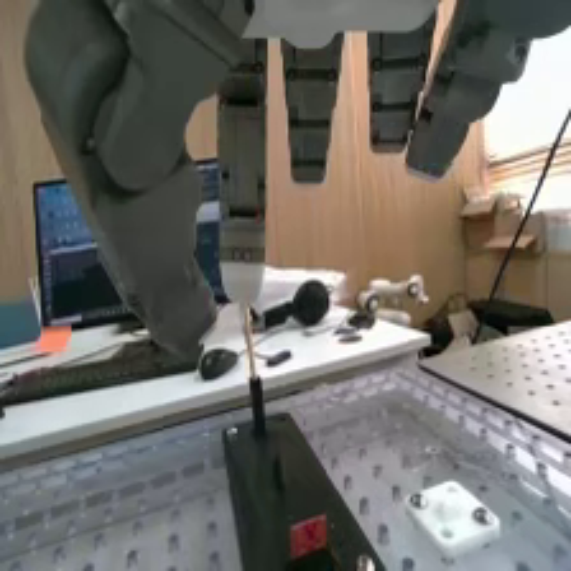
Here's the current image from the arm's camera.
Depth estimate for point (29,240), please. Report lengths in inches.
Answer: 94.3 in
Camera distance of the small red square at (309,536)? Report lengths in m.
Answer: 0.183 m
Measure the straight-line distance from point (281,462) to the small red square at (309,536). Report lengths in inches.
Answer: 3.6 in
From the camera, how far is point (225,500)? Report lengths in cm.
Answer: 25.7 cm
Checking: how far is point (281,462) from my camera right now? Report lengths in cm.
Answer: 27.3 cm
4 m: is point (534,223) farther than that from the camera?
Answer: no
